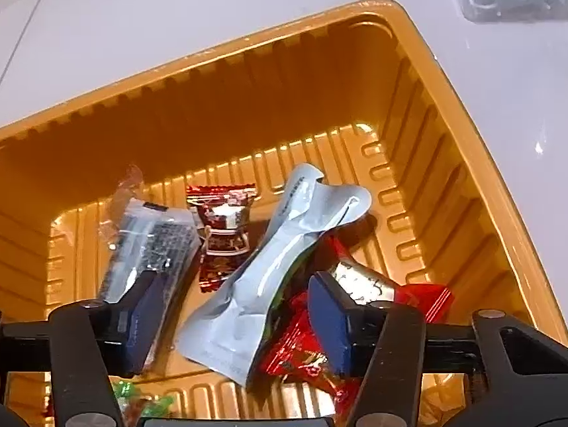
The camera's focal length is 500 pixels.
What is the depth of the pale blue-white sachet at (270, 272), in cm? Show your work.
Real size: about 10.8 cm
Edges: (206, 366), (332, 185)
Apparent size = sqrt((332 - 206)^2 + (366 - 185)^2) = 221 px
Distance from the camera = focal length * real size / apparent size = 500 * 10.8 / 221 = 24.4 cm
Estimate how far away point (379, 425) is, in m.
0.057
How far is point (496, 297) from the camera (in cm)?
16.5
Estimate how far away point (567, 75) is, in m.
0.266
